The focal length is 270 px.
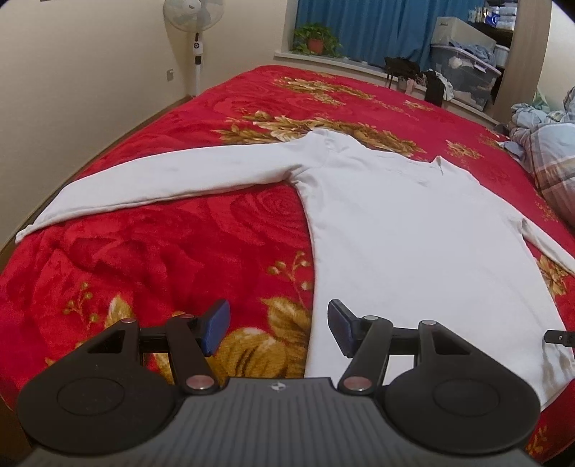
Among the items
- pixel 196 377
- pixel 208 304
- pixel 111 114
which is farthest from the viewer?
pixel 111 114

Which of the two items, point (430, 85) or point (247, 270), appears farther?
point (430, 85)

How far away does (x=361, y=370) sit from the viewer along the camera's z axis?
66 mm

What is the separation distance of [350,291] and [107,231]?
287 mm

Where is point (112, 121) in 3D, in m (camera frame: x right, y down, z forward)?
(-1.007, -0.711, 1.260)

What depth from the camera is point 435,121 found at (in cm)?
99.4

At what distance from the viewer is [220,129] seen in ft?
1.719

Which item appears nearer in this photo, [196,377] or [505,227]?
[196,377]

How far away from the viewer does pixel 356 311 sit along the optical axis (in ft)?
0.806

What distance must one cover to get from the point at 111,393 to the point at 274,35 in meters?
2.226

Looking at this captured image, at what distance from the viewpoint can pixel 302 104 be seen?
75.7cm

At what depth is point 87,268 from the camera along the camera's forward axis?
0.237 metres

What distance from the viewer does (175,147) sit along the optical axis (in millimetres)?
443

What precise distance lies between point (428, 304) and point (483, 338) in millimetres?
87

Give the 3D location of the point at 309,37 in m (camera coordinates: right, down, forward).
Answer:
(0.245, -1.739, 1.796)

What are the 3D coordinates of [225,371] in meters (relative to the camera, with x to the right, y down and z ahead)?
(-0.046, 0.108, 0.199)

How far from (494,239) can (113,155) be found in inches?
28.63

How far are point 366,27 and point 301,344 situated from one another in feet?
9.108

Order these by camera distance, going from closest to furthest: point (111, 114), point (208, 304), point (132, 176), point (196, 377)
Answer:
point (196, 377) → point (208, 304) → point (132, 176) → point (111, 114)

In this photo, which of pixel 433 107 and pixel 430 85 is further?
pixel 430 85

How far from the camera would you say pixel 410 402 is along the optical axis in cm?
4.9

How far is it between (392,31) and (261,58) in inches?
52.24

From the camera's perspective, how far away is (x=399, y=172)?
1.510 ft
